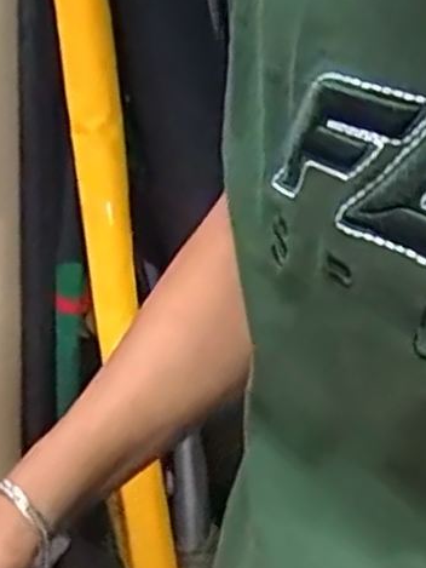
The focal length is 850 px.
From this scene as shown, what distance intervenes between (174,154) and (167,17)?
28.0 cm

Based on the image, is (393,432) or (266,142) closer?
(393,432)

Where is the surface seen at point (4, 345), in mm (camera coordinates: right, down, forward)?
(-401, 118, 1653)

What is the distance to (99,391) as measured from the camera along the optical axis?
1.566 ft

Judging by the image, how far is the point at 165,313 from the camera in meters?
0.482

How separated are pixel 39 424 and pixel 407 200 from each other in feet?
4.858

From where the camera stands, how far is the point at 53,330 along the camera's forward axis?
5.369 ft

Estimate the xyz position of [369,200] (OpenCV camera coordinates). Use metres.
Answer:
(0.042, -0.023, 0.228)

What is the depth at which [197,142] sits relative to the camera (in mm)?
1786

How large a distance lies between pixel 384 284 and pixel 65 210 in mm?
1478

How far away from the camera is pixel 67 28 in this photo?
1585 mm

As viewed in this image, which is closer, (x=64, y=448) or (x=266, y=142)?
(x=266, y=142)

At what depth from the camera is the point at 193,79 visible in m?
1.782

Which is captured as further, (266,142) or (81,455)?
(81,455)

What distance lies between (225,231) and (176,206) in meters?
1.244

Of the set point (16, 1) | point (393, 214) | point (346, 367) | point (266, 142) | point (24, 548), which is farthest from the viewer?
point (16, 1)

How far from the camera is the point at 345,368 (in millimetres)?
251

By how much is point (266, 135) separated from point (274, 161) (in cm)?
1.0

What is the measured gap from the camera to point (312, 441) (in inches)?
10.88

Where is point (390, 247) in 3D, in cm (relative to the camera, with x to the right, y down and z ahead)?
(4.7, -1.0, 22.6)

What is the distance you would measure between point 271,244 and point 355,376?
55 millimetres

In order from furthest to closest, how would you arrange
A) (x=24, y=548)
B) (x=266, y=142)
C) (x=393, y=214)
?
1. (x=24, y=548)
2. (x=266, y=142)
3. (x=393, y=214)

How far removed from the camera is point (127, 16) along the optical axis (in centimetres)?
168.3
